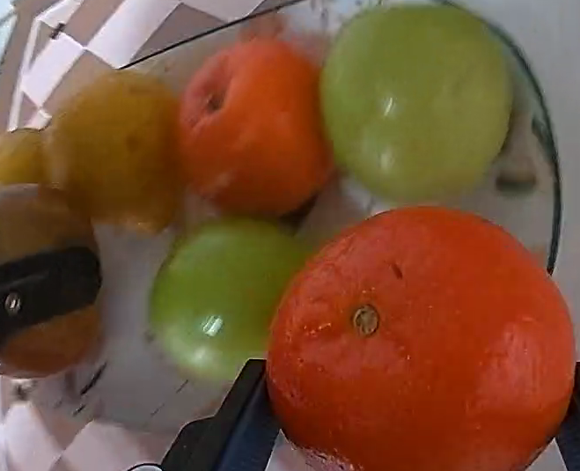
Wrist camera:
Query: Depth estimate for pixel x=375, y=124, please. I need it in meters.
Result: Close to 0.137 m.
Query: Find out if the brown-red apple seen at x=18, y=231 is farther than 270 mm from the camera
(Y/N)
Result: N.
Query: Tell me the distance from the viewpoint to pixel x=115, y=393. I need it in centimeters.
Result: Close to 22.7 cm.
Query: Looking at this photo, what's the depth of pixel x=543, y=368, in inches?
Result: Around 3.3 in.
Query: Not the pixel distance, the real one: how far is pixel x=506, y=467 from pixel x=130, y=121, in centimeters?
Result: Roughly 16.6 cm in a straight line.
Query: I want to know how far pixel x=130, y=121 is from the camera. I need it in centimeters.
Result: 19.1 cm from the camera.
